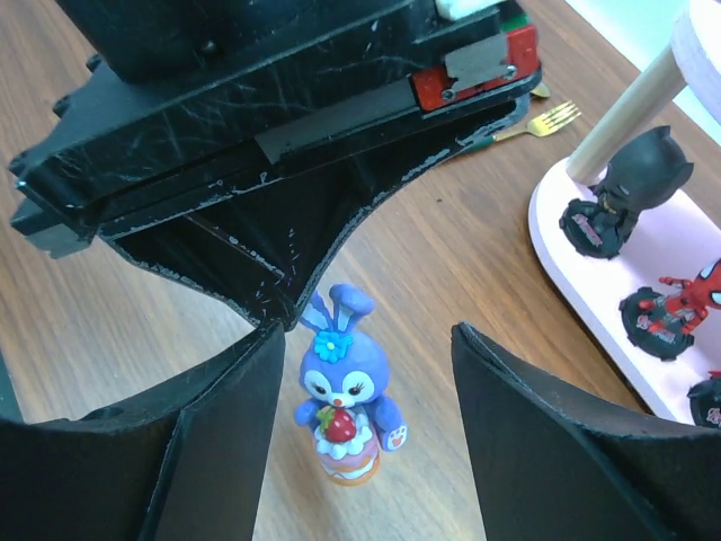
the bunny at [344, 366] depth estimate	169 mm
